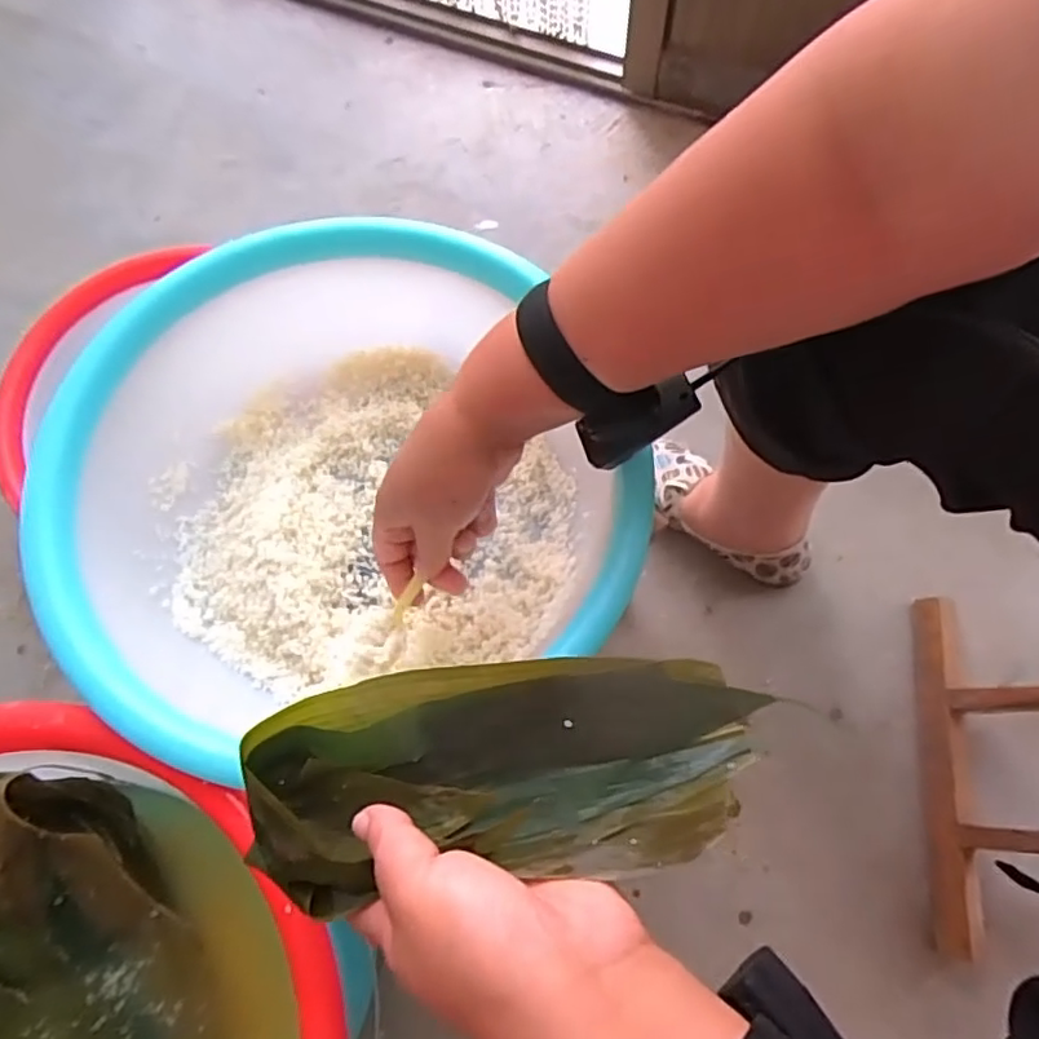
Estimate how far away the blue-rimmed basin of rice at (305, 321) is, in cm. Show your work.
Edges: (65, 670), (651, 455)
Real span: about 41.8 cm
Span in pixels = sqrt((651 - 65)^2 + (670 - 455)^2) = 624 px
Focal length: about 720 px
Depth = focal length * real span / span in pixels = 720 * 41.8 / 624 = 48.2 cm
